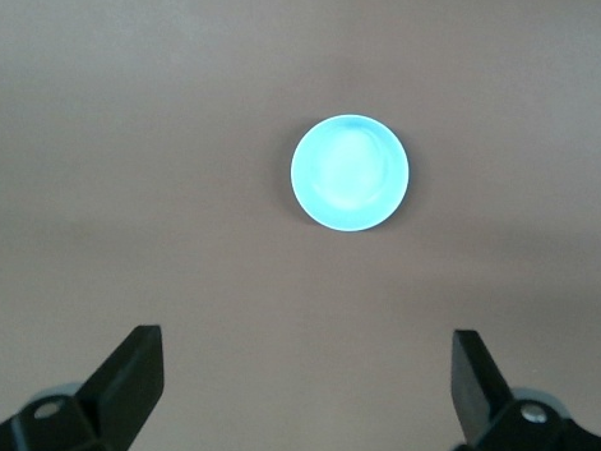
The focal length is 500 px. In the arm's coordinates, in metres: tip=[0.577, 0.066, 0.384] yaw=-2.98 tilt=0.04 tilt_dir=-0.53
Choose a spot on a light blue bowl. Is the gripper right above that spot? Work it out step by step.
Light blue bowl: pixel (350, 164)
Where the gripper would land: (341, 183)
Gap right in the picture ~ 0.009 m
Gap up in the picture ~ 0.021 m
Picture right, in the arm's axes = (cos(yaw), sin(yaw)) = (cos(-2.98), sin(-2.98)) = (-0.987, -0.161)
Picture up, in the arm's axes = (-sin(yaw), cos(yaw)) = (0.161, -0.987)
Move = gap right * picture right + gap up * picture up = 0.009 * (-0.987, -0.161) + 0.021 * (0.161, -0.987) = (-0.006, -0.022) m
New position = tip + move = (0.577, 0.066) + (-0.006, -0.022) = (0.571, 0.044) m
Distance to move = sqrt((-0.006)**2 + (-0.022)**2) = 0.023 m
Lined up (within 0.02 m)? 0.023 >= 0.02, so no
